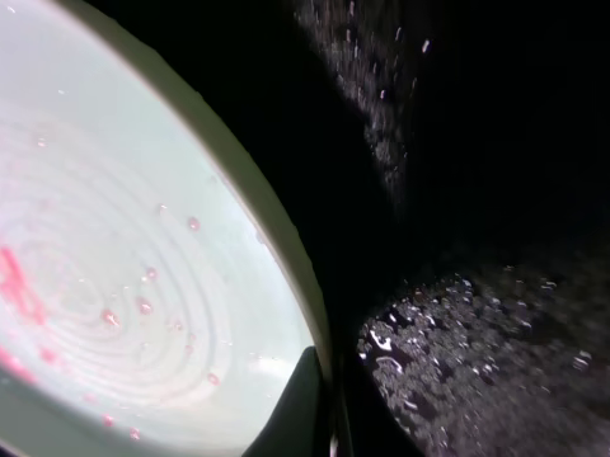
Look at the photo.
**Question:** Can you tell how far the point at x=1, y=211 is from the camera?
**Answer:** I'd estimate 116 millimetres.

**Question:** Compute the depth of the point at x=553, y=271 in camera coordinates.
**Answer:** About 79 millimetres from the camera.

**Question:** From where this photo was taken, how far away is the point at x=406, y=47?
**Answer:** I'd estimate 68 millimetres.

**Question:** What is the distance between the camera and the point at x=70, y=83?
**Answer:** Roughly 88 millimetres from the viewpoint.

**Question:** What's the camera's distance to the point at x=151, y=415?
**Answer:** About 141 millimetres from the camera.

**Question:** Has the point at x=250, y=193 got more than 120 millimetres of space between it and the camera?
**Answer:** no

